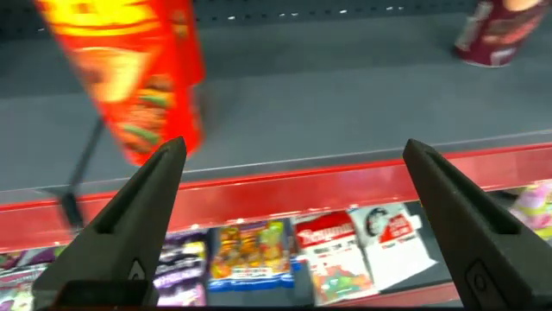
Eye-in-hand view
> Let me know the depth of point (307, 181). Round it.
23 cm
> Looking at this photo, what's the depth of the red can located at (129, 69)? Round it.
17 cm
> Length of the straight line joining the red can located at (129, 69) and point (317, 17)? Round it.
35 cm
